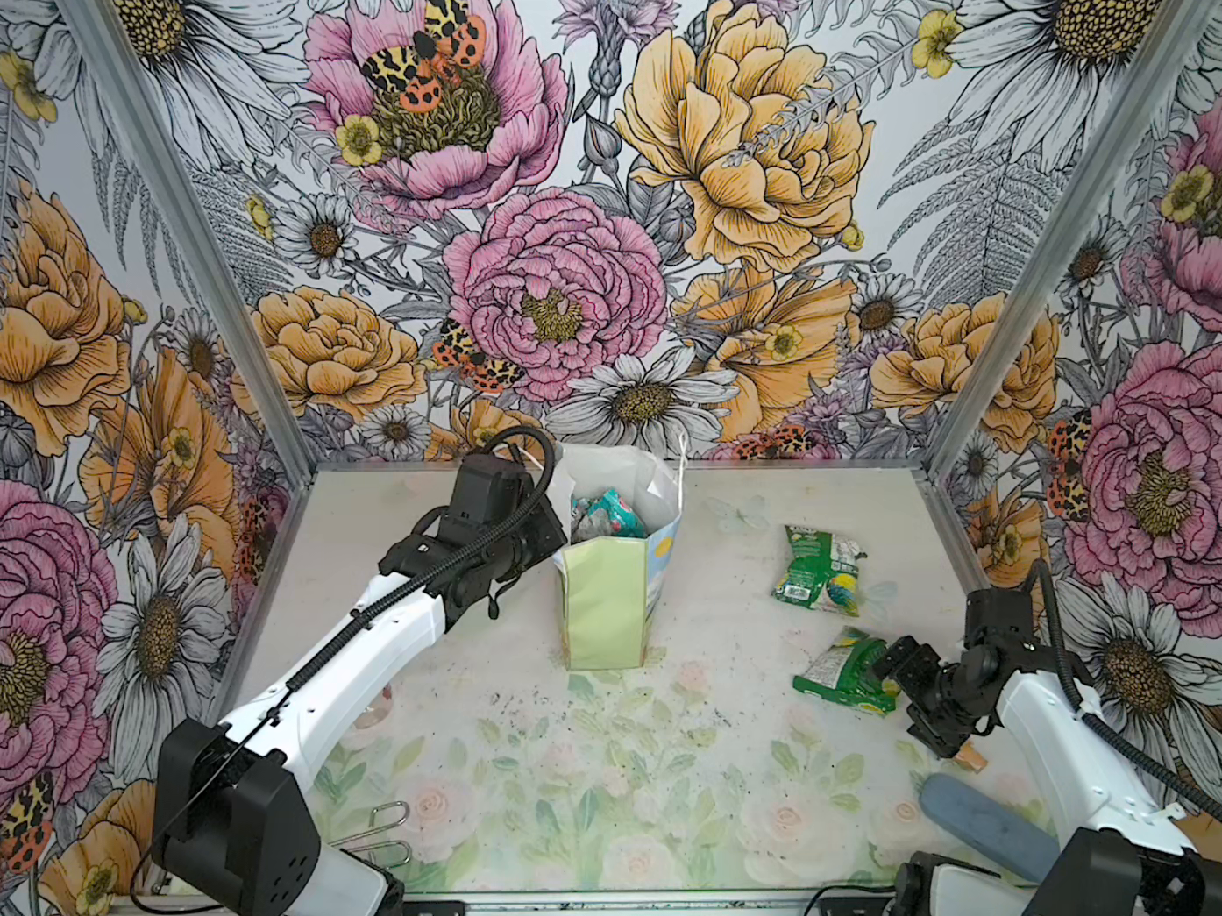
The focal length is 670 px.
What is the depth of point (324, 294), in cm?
100.8
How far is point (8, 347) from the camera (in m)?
0.642
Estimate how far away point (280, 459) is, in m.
1.212
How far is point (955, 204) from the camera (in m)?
0.916
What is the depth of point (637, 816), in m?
0.841
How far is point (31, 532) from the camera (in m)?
0.671
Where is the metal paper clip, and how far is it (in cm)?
(355, 840), 82.8 cm
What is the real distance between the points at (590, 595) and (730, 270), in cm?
53.3
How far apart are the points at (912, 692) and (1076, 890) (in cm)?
35.1
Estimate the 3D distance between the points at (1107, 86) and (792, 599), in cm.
75.2
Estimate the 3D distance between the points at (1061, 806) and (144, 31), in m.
1.176
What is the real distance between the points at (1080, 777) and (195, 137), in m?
1.146
